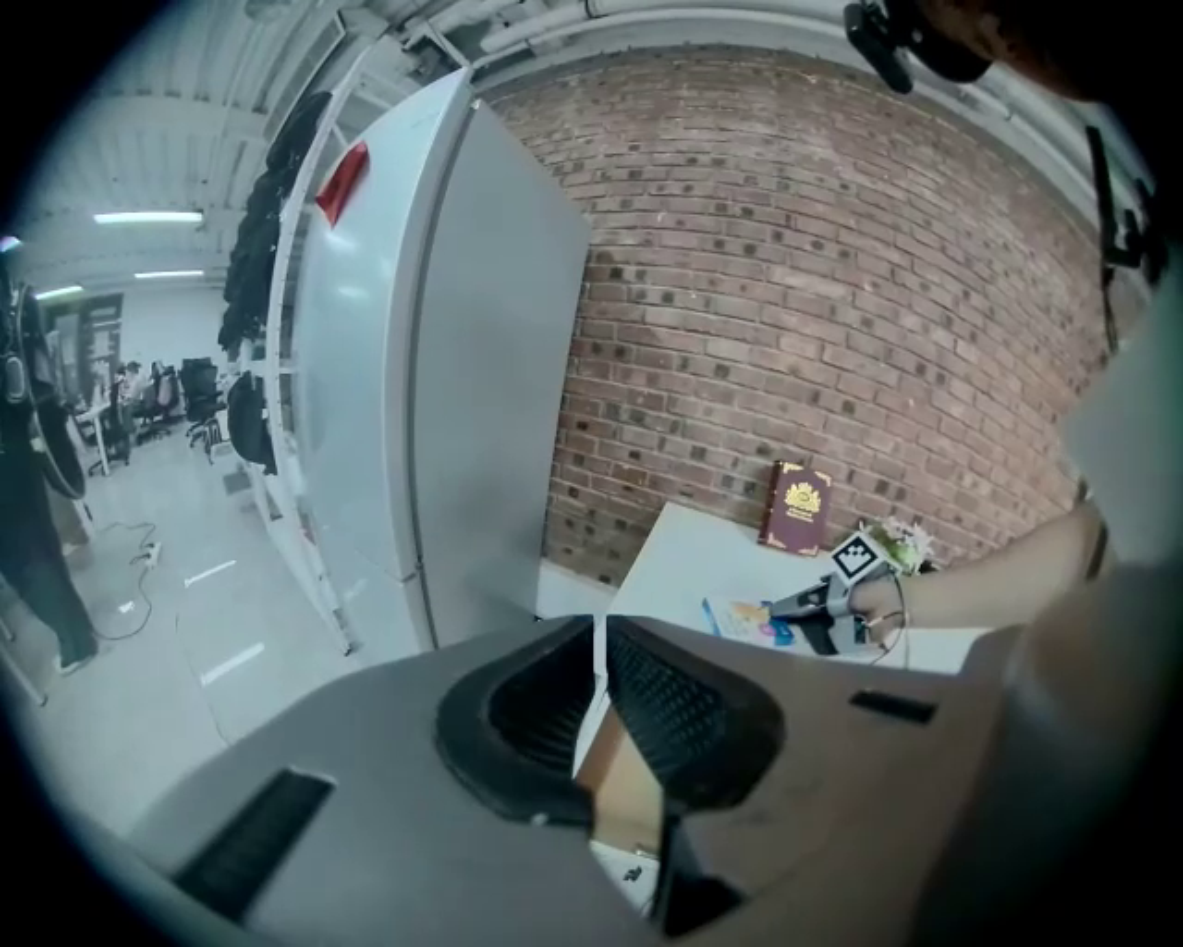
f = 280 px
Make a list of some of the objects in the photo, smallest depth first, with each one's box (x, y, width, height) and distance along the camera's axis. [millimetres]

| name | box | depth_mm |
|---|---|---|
| white refrigerator | [294, 72, 296, 590] | 353 |
| dark red book | [758, 461, 74, 94] | 616 |

